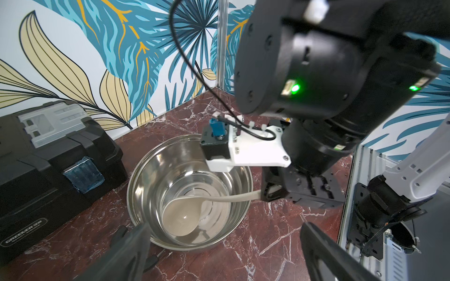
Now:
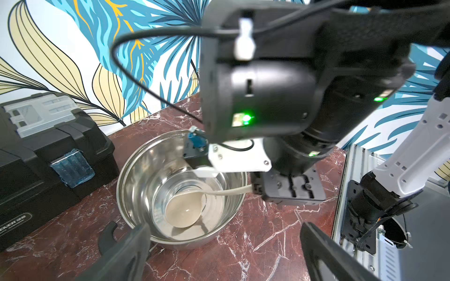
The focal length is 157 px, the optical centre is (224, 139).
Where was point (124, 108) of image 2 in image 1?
[131, 111]
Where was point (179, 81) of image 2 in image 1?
[183, 83]
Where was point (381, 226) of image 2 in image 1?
[388, 230]
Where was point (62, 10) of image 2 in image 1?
[70, 19]
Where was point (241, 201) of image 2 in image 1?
[247, 206]
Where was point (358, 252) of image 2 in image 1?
[365, 257]
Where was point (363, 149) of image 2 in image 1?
[371, 150]
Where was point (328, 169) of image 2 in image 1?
[334, 171]
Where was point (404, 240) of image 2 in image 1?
[413, 245]
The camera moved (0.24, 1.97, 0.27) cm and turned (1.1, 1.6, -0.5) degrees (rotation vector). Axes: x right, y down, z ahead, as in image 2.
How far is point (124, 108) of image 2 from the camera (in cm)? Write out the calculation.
In image 1: (131, 111)
Lens distortion: small
With the camera's turn undone = (131, 111) rotated by (-1.1, -1.6, 0.5) degrees = (126, 113)
Shift in y = 113 − 108 = 5 px, too small to triangulate
Estimated depth ≈ 58.7 cm
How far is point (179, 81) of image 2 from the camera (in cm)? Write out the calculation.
In image 1: (183, 83)
Lens distortion: small
With the camera's turn undone = (183, 83) rotated by (-1.1, -1.6, 0.5) degrees = (179, 86)
Shift in y = 86 − 81 = 5 px, too small to triangulate
Estimated depth ≈ 74.2 cm
